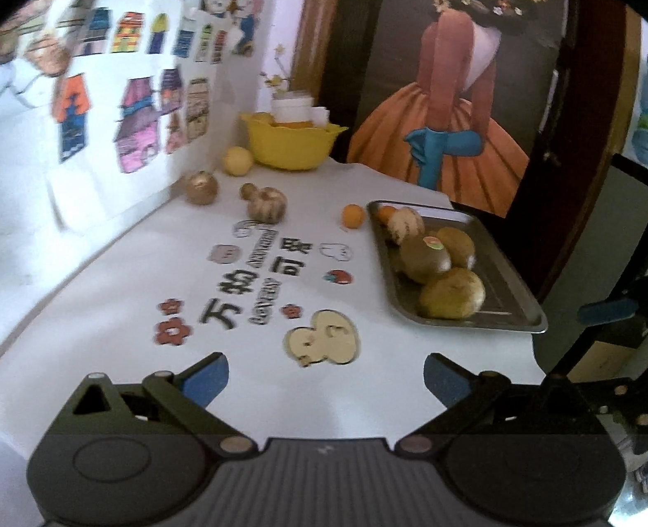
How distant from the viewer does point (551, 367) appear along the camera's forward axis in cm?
70.9

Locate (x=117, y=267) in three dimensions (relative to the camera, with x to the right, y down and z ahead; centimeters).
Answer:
(-21.4, 0.1, 26.6)

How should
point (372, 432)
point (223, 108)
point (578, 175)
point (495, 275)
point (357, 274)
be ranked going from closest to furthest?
point (372, 432) → point (357, 274) → point (495, 275) → point (223, 108) → point (578, 175)

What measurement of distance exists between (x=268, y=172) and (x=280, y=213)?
22.3 centimetres

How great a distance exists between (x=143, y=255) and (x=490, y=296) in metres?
0.413

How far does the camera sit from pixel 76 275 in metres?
0.241

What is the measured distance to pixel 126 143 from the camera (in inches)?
10.68

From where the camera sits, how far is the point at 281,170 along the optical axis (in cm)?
60.4

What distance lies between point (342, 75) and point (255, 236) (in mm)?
699

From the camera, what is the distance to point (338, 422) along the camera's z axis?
0.615 feet

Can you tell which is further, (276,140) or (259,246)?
(276,140)

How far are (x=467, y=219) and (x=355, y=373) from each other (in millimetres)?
402

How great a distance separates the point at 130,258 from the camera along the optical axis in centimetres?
28.2

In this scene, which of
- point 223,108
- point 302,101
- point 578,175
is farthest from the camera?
point 578,175

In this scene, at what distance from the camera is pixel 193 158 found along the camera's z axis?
43.7cm

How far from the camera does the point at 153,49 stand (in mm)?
245

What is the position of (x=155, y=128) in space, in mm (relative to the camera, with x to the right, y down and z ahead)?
(-208, -170, 312)

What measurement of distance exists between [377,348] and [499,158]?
2.990ft

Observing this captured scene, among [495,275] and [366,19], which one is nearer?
[495,275]

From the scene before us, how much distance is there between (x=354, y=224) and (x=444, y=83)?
679mm

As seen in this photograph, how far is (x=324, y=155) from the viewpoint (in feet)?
1.978

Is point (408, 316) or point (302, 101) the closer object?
point (408, 316)

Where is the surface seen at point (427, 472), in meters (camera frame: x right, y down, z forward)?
(0.020, 0.039, 0.045)
